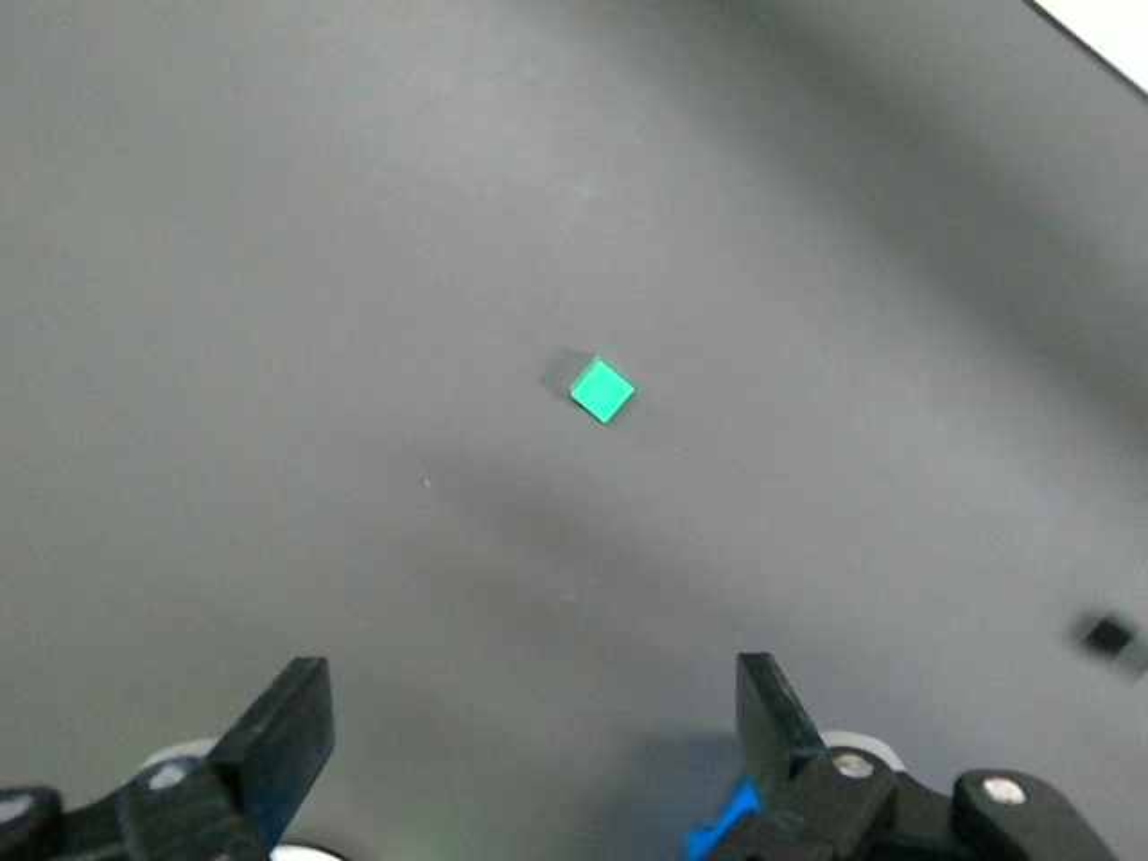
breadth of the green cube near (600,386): 3.9 cm
